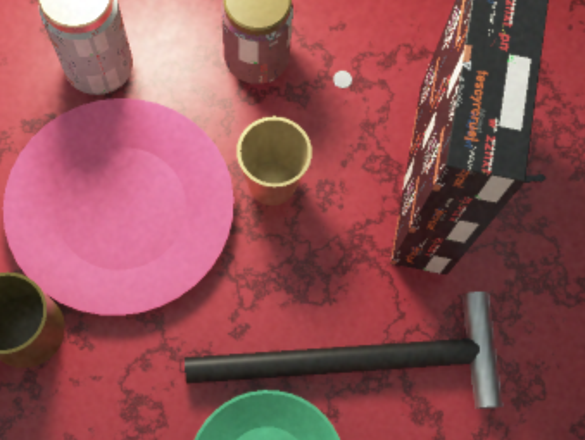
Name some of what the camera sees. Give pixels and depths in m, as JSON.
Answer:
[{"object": "hammer", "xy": [373, 358], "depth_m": 0.936}]

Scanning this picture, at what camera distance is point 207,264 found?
96.2cm

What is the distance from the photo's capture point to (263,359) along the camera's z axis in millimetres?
932

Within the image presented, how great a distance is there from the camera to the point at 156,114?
3.298 feet

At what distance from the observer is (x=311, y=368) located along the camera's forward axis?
93.3 centimetres

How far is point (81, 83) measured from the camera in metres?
0.998

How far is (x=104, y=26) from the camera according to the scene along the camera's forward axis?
0.905m

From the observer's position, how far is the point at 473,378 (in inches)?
37.10

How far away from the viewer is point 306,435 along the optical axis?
930 mm
